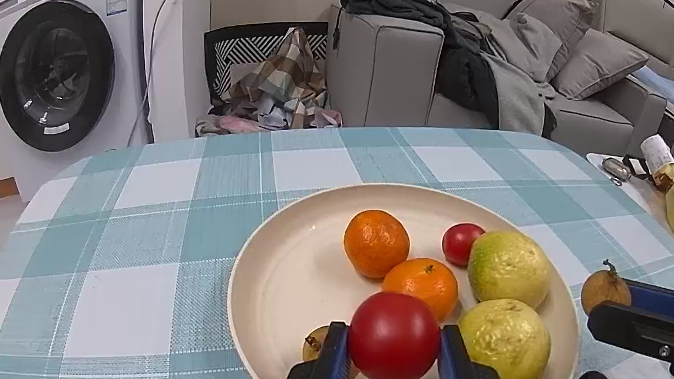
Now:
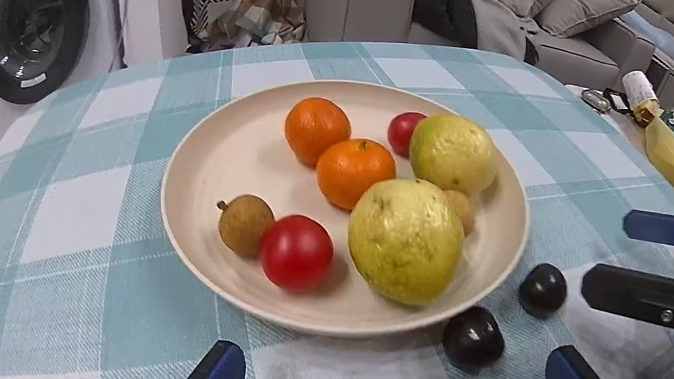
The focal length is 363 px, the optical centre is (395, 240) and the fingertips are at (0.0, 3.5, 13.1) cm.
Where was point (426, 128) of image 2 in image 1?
[486, 248]
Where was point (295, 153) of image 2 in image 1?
[355, 266]
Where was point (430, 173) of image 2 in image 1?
[492, 294]
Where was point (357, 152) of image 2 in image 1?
[424, 276]
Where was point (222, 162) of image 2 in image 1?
[281, 271]
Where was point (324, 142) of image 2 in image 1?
[387, 260]
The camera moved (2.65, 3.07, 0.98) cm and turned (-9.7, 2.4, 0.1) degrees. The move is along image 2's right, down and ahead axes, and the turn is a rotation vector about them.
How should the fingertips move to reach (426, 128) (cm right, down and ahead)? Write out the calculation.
In image 1: (486, 248)
Lens distortion: small
Corrected for the turn = (486, 248) rotated by (9.7, -2.4, -0.1) degrees = (471, 186)
Shift in y = 186 - 128 = 58 px
Pixels from centre = 186 - 240 = -54 px
Depth = (focal length × move down - pixels from centre × move ahead) / shift = (363 × 3.07 - (-54) × 0.98) / 58 = (1114.41 - (-52.92)) / 58 = 1167.33 / 58 = 20.1 cm
Right of the camera ≈ 1.8 cm
Down from the camera ≈ -6.4 cm
Offset = (right, down, depth) - fingertips = (1.8, -6.4, 20.1) - (0.0, 3.5, 13.1) = (1.8, -9.9, 7.0) cm
Would the fingertips close on that exact spot? no
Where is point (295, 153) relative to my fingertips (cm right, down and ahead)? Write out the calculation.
In image 1: (355, 266)
Lens distortion: too large to triangulate
Estimated depth ≈ 20.2 cm
Right of the camera ≈ -5.8 cm
Down from the camera ≈ -5.1 cm
Offset = (right, down, depth) - fingertips = (-5.8, -5.1, 20.2) - (0.0, 3.5, 13.1) = (-5.8, -8.6, 7.1) cm
Would the fingertips close on that exact spot? no
